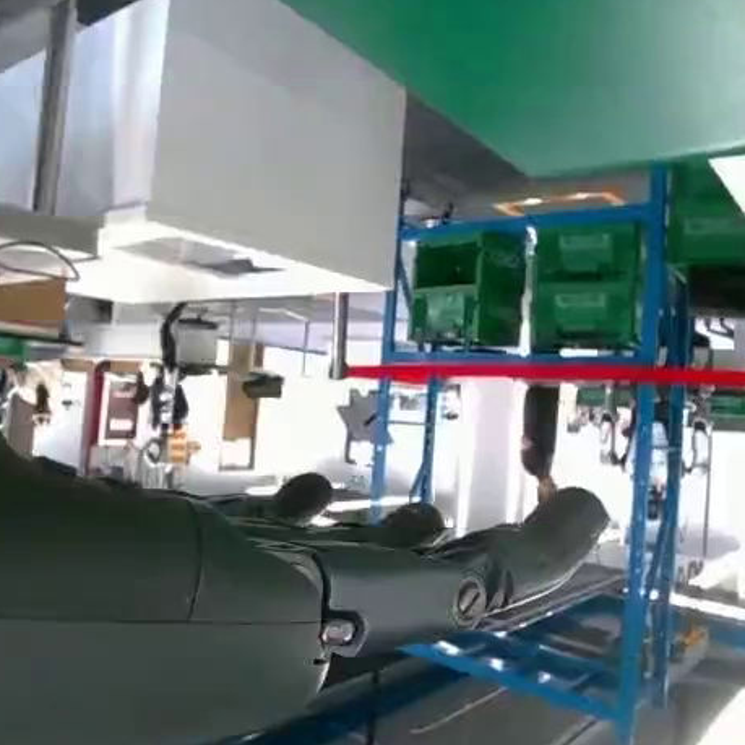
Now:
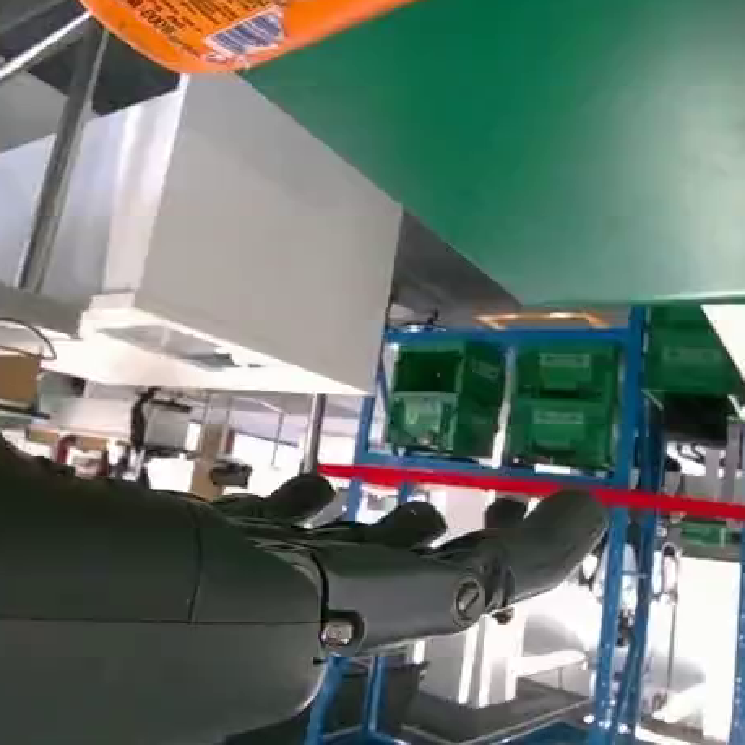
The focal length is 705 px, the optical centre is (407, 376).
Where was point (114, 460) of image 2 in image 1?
[149, 381]
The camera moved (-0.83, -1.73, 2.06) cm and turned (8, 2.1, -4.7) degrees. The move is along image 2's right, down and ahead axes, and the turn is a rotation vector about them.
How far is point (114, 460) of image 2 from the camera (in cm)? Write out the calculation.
Same point in image 1: (149, 381)
Lens distortion: small
Without the rotation = (149, 381) rotated by (-8, -2.1, 4.7) degrees = (113, 458)
Disparity in y = 458 - 460 = -2 px, too small to triangulate
Estimated depth ≈ 542.1 cm
